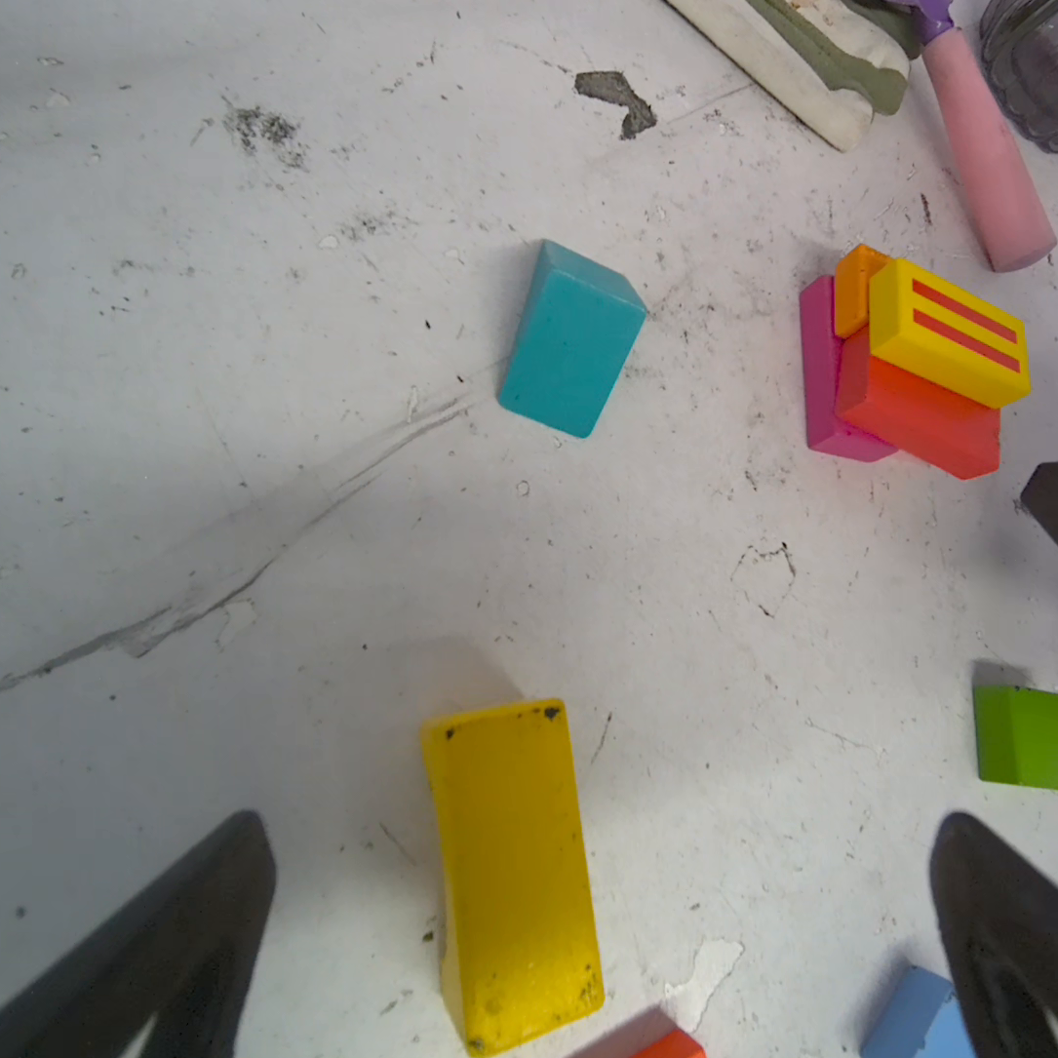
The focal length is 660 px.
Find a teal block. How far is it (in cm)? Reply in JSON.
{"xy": [582, 319], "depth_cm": 18.3}
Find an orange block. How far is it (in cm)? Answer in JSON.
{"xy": [920, 416], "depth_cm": 21.9}
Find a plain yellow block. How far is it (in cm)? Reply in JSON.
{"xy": [524, 981], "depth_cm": 13.0}
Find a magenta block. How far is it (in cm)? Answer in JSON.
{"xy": [836, 436], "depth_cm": 22.4}
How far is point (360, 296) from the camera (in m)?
0.184
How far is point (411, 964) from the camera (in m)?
0.148
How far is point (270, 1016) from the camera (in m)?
0.136
